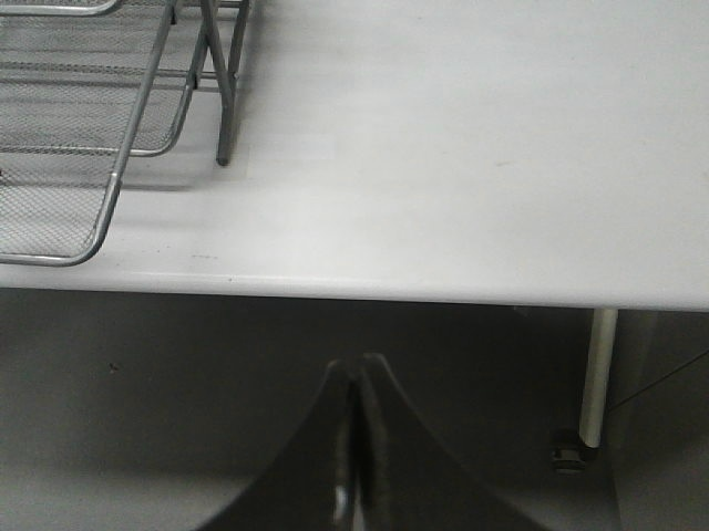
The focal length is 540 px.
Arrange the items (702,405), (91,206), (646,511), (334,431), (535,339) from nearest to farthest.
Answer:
(334,431)
(91,206)
(702,405)
(646,511)
(535,339)

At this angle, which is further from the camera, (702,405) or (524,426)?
(524,426)

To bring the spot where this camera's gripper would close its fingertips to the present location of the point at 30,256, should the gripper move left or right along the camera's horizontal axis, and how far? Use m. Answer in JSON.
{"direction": "left", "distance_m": 0.193}

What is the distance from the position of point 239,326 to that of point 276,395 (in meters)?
0.17

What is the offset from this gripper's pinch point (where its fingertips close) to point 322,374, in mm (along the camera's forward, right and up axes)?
(1037, -62, -225)

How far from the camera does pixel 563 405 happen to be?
1.10 m

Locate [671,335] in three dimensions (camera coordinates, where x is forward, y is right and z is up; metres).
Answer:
(0.687, 0.400, -0.104)

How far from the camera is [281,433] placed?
1.11 metres

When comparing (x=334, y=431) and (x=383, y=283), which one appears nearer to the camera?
(x=334, y=431)

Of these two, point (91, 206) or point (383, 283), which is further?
point (91, 206)

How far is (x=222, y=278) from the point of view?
1.399 ft

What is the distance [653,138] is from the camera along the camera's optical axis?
49.0 centimetres

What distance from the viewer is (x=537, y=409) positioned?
1.10m

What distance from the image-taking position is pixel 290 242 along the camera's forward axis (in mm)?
441

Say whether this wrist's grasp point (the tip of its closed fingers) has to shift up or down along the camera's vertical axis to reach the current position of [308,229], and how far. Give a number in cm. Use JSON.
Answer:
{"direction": "up", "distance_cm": 5.1}

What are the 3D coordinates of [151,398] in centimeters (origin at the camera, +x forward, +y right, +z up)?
(114.7, -41.7, -30.5)

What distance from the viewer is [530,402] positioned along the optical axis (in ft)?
3.62

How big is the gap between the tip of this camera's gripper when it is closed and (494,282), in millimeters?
325

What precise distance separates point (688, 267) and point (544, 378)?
2.460 ft

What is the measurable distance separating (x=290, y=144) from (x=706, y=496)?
66.0 cm

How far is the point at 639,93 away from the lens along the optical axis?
0.52 meters

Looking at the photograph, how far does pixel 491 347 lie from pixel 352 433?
1123mm

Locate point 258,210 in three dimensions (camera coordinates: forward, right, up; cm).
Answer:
(45.7, -7.7, 3.5)

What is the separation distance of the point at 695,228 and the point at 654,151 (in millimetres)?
80

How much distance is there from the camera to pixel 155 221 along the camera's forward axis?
0.45 meters

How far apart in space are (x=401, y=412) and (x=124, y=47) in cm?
55.4

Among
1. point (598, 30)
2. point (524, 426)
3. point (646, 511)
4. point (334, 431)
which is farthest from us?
point (524, 426)
